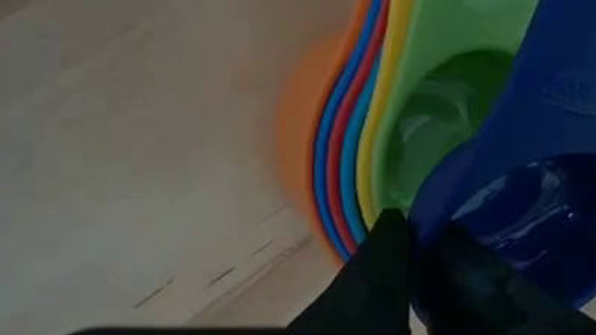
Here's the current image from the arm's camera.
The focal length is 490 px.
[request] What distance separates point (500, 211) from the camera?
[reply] roughly 10.2 centimetres
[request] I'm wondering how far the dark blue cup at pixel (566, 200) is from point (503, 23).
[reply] roughly 4.5 centimetres
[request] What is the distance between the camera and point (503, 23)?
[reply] roughly 11.2 centimetres
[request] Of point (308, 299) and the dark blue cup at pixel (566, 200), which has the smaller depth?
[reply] the dark blue cup at pixel (566, 200)
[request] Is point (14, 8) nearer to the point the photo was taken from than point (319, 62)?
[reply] yep
